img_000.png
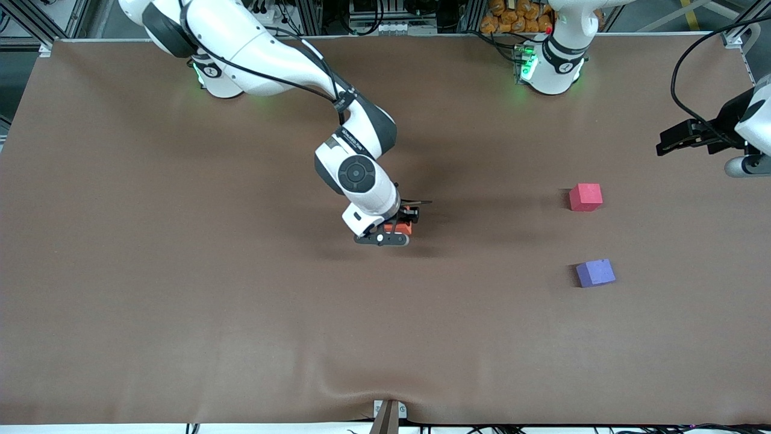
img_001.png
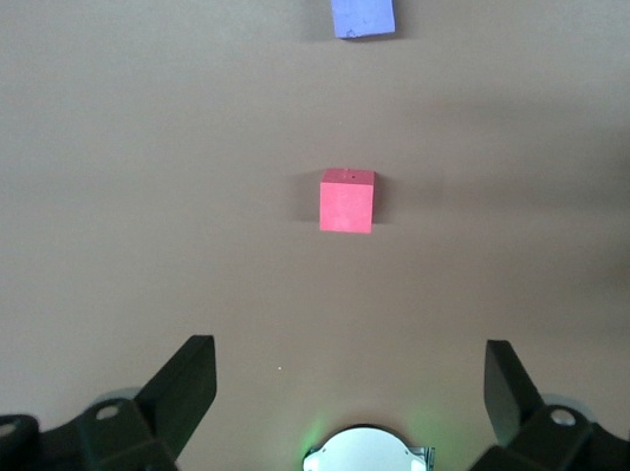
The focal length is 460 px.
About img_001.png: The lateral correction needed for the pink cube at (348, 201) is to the left.
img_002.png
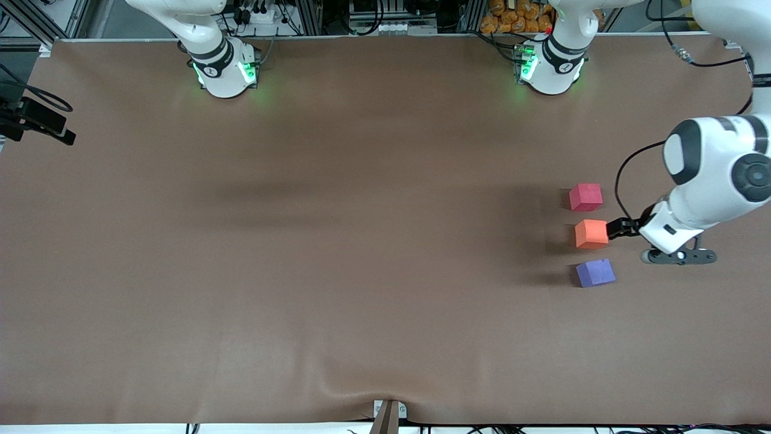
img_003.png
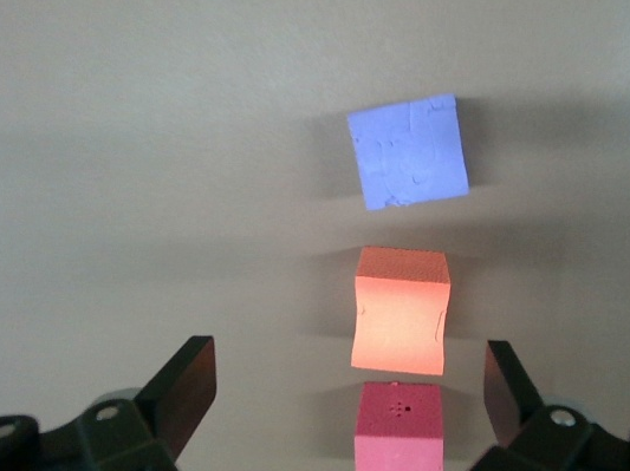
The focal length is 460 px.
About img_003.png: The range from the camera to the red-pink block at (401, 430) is 31.0 cm.
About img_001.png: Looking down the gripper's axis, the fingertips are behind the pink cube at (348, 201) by 36.1 cm.
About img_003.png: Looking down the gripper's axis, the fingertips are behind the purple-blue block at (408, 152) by 10.5 cm.
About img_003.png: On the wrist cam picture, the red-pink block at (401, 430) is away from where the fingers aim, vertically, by 11.2 cm down.
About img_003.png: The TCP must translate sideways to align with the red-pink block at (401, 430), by 2.5 cm right.
